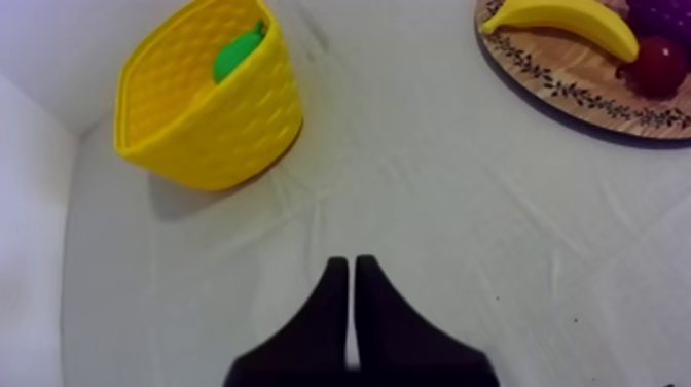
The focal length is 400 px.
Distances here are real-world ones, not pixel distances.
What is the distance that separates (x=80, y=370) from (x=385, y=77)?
52.6 cm

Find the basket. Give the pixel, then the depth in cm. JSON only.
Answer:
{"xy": [206, 124], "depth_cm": 32.2}

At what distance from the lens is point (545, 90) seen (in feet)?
1.00

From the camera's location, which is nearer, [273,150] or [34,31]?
[273,150]

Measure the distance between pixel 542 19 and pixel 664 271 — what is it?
261 mm

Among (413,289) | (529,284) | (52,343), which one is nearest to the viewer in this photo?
(529,284)

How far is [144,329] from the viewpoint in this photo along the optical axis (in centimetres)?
38.1

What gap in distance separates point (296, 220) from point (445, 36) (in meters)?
0.25

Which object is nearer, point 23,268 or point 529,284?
point 529,284

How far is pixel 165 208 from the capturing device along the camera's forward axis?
1.497 ft

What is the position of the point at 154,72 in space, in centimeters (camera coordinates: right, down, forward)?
(-23.6, -15.3, 43.5)

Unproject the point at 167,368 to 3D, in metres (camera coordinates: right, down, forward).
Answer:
(-0.179, 0.173, 0.344)

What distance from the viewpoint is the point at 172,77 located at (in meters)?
0.46

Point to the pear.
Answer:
(238, 54)

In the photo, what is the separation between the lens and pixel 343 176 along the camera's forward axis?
0.37 metres

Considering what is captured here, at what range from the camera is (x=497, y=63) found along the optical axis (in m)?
0.35

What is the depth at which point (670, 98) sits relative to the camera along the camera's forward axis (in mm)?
252

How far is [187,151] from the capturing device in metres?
0.34

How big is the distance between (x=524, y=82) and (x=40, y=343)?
0.67 meters
